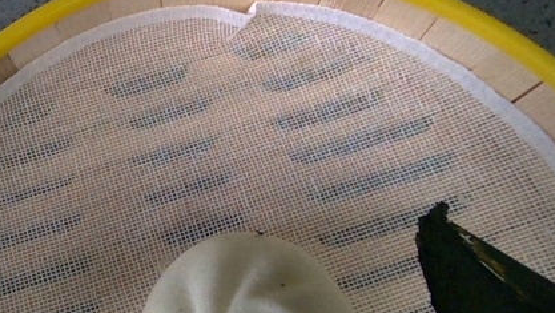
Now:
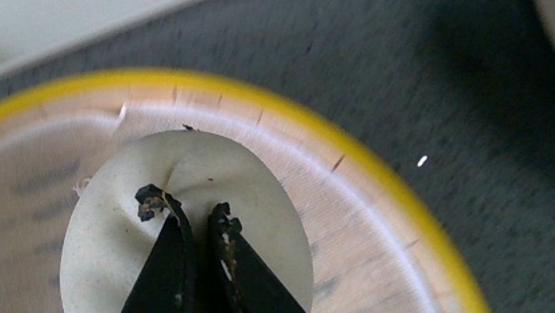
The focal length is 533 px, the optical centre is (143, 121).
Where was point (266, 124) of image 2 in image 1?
[433, 40]
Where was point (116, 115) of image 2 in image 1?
[243, 13]
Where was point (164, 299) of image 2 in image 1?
on the gripper
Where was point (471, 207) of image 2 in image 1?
out of view
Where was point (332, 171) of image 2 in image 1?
[511, 103]
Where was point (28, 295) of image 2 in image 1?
[118, 210]
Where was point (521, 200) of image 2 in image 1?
out of view
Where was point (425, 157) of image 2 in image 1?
out of view
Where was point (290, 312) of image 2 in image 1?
on the gripper
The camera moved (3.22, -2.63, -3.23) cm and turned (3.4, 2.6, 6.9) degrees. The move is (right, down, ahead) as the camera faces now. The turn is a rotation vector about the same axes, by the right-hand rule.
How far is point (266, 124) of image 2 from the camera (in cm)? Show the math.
Same point in image 1: (433, 40)
Lens distortion: small
Corrected for the turn = (433, 40) rotated by (-3.4, -2.6, -6.9) degrees = (391, 42)
Disparity in x = 391 - 266 = 125 px
Pixels from centre = 391 - 143 = 248 px
Depth = (focal length · move right - pixels from centre · move ahead) / disparity = (533 · 3.22 - 248 · (-3.23)) / 125 = (1716.26 - (-801.04)) / 125 = 2517.3 / 125 = 20.1 cm
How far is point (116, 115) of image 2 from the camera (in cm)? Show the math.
Same point in image 1: (243, 13)
Lens distortion: small
Corrected for the turn = (243, 13) rotated by (-3.4, -2.6, -6.9) degrees = (206, 37)
Disparity in x = 206 - 116 = 90 px
Pixels from centre = 206 - 143 = 63 px
Depth = (focal length · move right - pixels from centre · move ahead) / disparity = (533 · 3.22 - 63 · (-3.23)) / 90 = (1716.26 - (-203.49)) / 90 = 1919.75 / 90 = 21.3 cm
